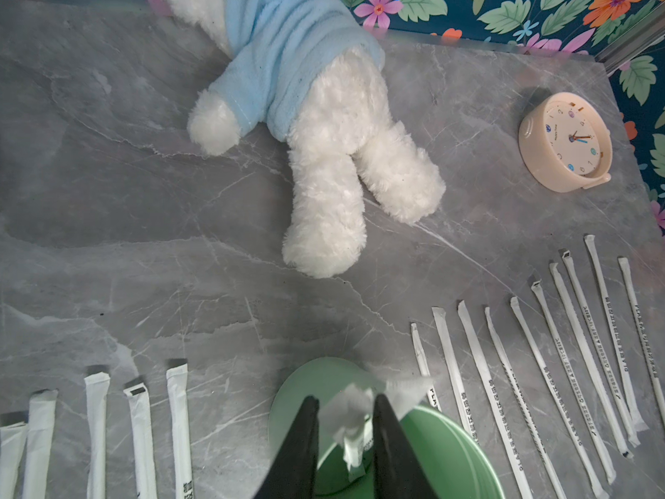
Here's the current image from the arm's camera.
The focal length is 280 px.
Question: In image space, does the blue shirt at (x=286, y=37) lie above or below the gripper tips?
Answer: above

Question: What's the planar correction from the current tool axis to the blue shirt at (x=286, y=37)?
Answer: 0.047 m left, 0.127 m up

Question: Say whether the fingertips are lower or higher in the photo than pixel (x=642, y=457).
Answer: higher

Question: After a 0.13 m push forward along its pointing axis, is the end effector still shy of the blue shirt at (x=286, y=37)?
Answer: yep

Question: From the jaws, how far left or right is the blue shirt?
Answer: 0.047 m left

